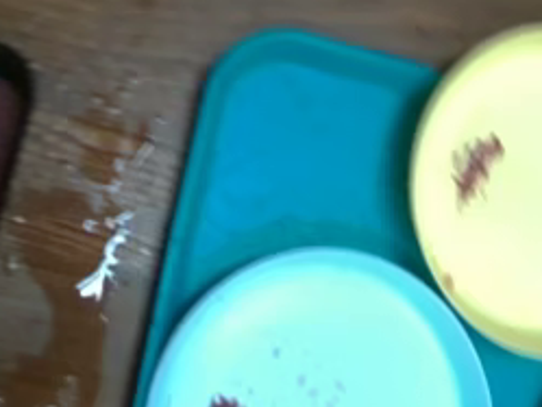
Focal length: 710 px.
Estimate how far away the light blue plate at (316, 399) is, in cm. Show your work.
Physical size ≈ 17.9 cm
Opposite edges: (151, 380), (486, 380)
Apparent size = 486 − 151 = 335 px
Distance = focal length × physical size ÷ apparent size = 710 × 17.9 ÷ 335 = 37.9 cm
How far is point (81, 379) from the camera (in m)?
0.356
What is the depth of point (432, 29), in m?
0.431
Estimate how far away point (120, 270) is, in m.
0.369
